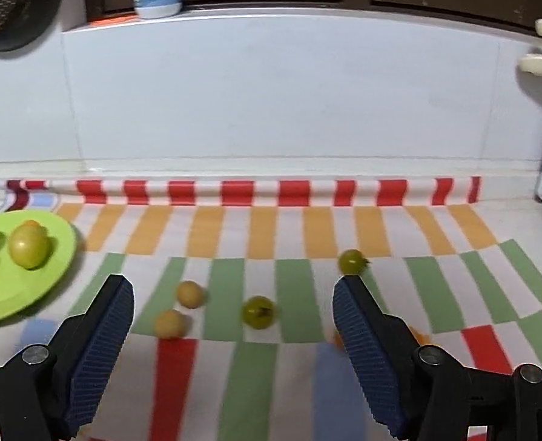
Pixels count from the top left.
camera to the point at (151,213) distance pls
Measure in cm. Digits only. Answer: 48.6
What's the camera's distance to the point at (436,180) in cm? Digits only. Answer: 48.8
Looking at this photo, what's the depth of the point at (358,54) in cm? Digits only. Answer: 41.8
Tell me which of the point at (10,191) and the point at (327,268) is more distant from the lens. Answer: point at (10,191)
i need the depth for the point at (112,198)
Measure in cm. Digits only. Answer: 49.7
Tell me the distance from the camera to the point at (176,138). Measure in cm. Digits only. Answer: 47.5
